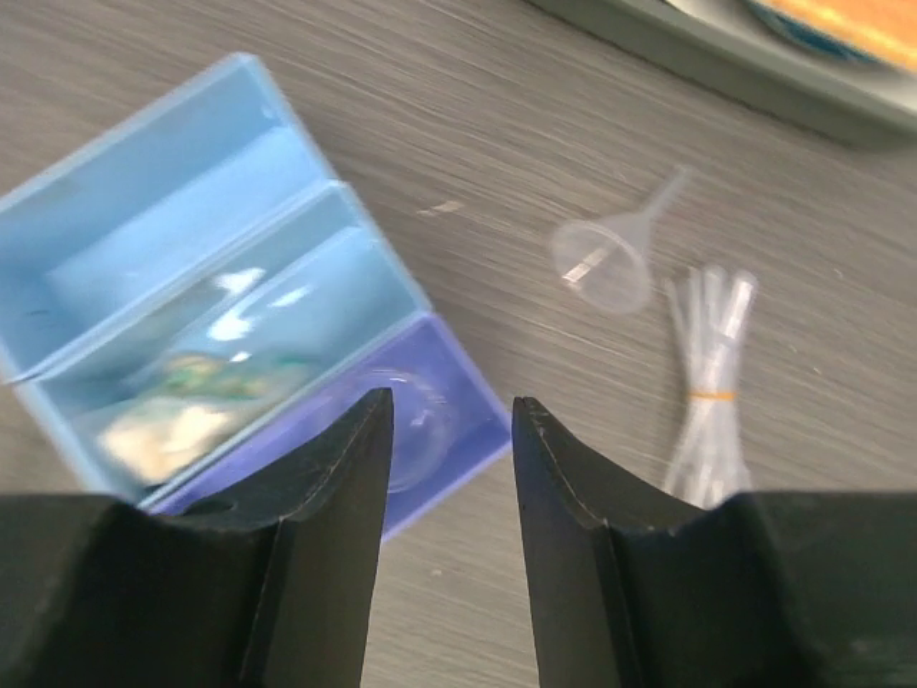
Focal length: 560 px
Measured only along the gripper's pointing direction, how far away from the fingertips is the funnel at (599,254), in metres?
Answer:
Roughly 0.18 metres.
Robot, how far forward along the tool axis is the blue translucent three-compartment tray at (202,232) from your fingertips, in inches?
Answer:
Estimated 7 inches.
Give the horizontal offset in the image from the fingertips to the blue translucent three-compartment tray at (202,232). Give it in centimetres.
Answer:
For the blue translucent three-compartment tray at (202,232): 15 centimetres to the left.
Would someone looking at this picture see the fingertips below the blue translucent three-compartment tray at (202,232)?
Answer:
Yes.
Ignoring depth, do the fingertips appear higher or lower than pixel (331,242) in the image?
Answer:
In the image, the fingertips appear lower than pixel (331,242).
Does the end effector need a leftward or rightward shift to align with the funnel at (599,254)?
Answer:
That's right.
